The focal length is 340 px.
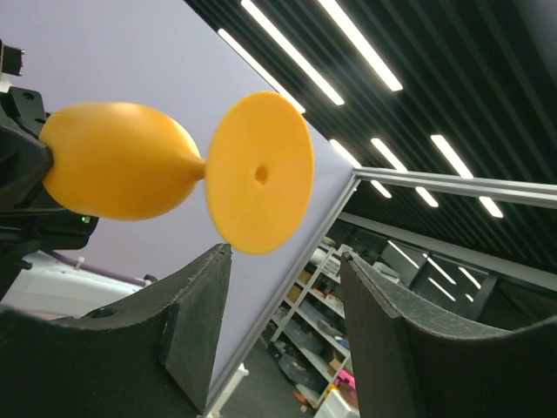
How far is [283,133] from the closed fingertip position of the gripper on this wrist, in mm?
55

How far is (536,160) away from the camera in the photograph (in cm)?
243.5

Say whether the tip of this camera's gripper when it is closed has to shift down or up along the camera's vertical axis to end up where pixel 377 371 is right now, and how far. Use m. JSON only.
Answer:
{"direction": "down", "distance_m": 0.022}

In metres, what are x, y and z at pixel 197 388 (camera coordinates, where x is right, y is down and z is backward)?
(-0.026, 0.054, -0.102)

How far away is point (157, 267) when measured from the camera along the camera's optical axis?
0.85 meters

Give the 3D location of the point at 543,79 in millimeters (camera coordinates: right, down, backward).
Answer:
(1448, -738, -1872)

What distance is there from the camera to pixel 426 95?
2.52 metres

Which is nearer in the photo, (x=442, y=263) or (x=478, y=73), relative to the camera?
(x=478, y=73)

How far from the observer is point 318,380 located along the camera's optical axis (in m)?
4.23

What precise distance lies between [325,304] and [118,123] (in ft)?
17.03

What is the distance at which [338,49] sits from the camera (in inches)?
104.04

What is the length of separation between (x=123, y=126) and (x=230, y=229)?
101mm

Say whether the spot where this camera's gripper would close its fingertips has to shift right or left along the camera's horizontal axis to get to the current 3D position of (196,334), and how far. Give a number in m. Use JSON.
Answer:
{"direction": "left", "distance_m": 0.025}

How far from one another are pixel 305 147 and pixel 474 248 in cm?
513.4

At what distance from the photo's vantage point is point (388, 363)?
0.08 m

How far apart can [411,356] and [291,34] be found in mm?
3144

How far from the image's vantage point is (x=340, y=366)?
419.9 cm

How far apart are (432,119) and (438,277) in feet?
9.47

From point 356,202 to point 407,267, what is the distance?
135.4 cm

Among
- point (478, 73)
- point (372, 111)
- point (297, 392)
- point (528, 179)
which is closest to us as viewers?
point (478, 73)

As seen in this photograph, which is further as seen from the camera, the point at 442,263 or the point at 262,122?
the point at 442,263

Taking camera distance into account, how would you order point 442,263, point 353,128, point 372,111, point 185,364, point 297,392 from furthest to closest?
1. point 442,263
2. point 297,392
3. point 353,128
4. point 372,111
5. point 185,364

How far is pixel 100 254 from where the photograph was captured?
0.79m

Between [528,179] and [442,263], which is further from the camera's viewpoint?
[442,263]

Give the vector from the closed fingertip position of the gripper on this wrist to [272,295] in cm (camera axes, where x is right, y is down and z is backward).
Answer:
(-3.2, 23.2, -87.0)

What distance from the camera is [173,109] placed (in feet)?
2.61

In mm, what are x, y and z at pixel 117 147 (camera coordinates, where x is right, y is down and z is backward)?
(-93, -36, -189)
